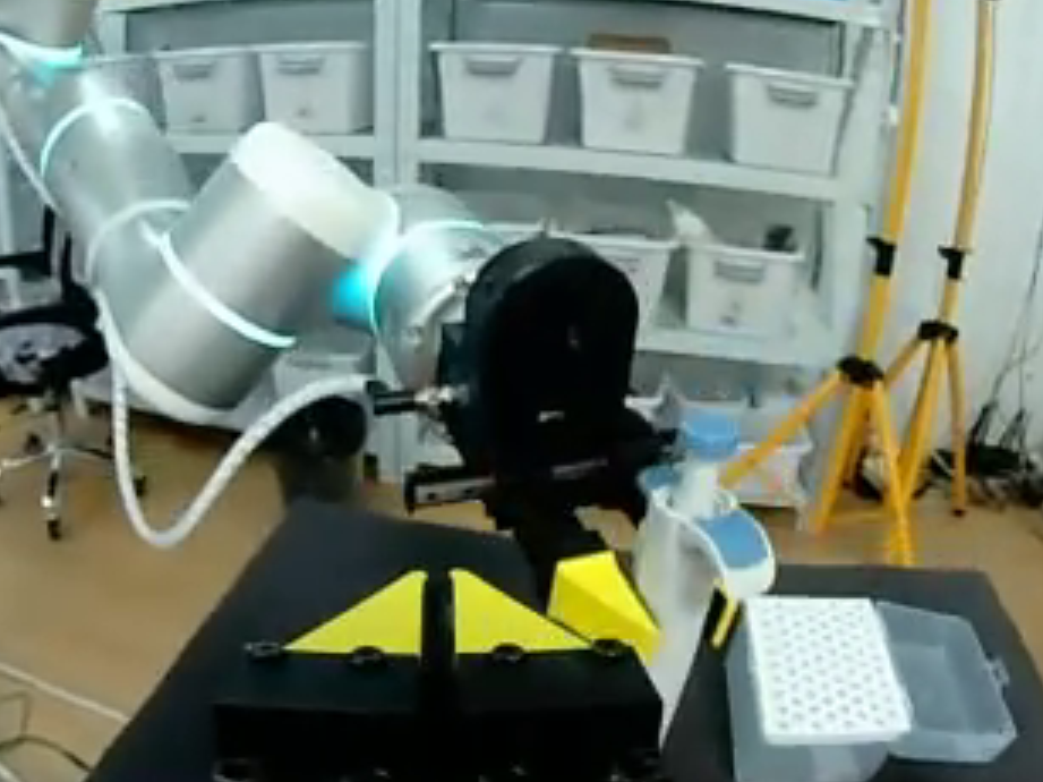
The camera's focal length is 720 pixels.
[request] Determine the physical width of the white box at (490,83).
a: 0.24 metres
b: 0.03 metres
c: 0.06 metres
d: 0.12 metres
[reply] a: 0.24 metres
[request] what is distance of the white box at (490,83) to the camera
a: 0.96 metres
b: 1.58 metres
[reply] b: 1.58 metres
